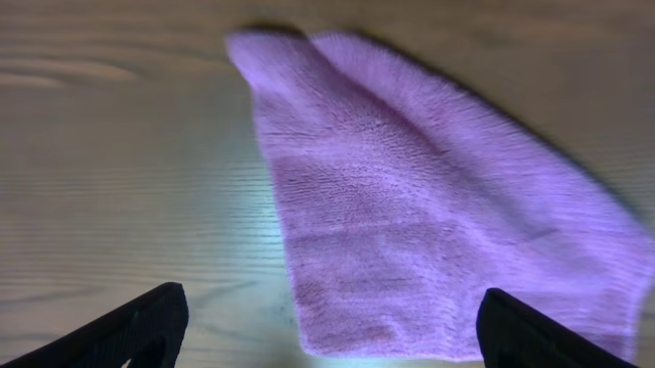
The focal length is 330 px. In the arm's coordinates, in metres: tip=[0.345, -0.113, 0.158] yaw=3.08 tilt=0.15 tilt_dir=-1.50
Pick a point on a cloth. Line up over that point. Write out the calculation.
Cloth: pixel (437, 210)
Spot straight below the gripper: (333, 164)
Gap right in the picture ~ 0.082 m
Gap up in the picture ~ -0.036 m
Picture right, in the arm's axes = (cos(yaw), sin(yaw)) = (cos(3.08), sin(3.08)) = (-0.998, 0.062)
Picture up, in the arm's axes = (-sin(yaw), cos(yaw)) = (-0.062, -0.998)
Move = gap right * picture right + gap up * picture up = 0.082 * (-0.998, 0.062) + (-0.036) * (-0.062, -0.998) = (-0.080, 0.041) m
Goal = tip + move = (0.345, -0.113) + (-0.080, 0.041) = (0.265, -0.072) m
Distance to move = sqrt((-0.080)**2 + 0.041**2) = 0.090 m
Lined up to begin with (within 0.02 m)? 0.090 >= 0.02, so no
